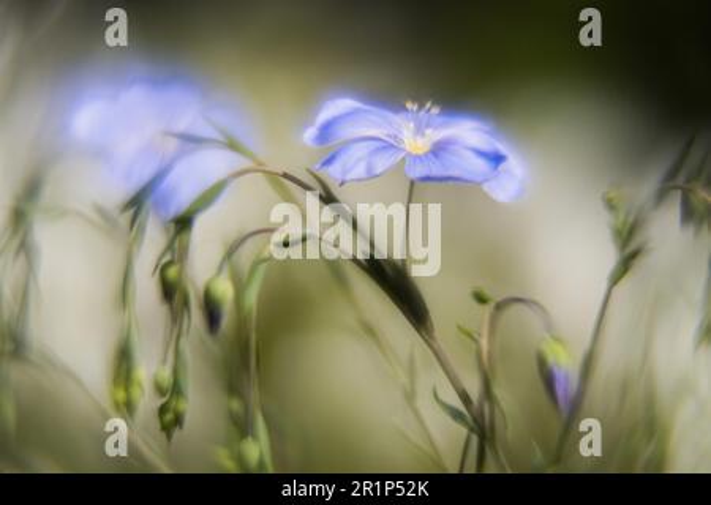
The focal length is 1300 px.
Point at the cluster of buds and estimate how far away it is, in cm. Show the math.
Pixel: (173, 393)
Edge pixels: (169, 437), (180, 343)
Apparent size = √((180 - 169)² + (437 - 343)²) = 95 px
True size ≈ 1.5 cm
Distance = focal length · true size / apparent size = 1300 · 1.5 / 95 = 20.5 cm
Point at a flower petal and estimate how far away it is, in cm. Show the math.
Pixel: (351, 123)
Edge pixels: (305, 131), (398, 120)
Apparent size = √((398 - 305)² + (131 - 120)²) = 94 px
True size ≈ 1.5 cm
Distance = focal length · true size / apparent size = 1300 · 1.5 / 94 = 20.7 cm
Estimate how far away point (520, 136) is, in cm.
20.2
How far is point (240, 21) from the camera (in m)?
0.203
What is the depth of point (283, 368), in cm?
20.2
